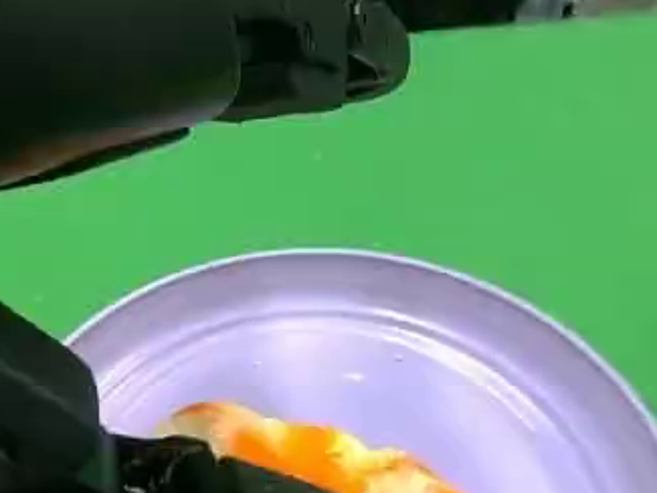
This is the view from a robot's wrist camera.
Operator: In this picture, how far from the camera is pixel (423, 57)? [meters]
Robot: 0.506 m
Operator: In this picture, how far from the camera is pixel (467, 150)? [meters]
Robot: 0.416 m
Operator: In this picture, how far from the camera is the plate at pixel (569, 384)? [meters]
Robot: 0.259 m
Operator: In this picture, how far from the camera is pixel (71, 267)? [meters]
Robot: 0.331 m
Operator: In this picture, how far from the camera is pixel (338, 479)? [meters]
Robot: 0.208 m
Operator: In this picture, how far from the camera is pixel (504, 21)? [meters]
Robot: 0.894 m
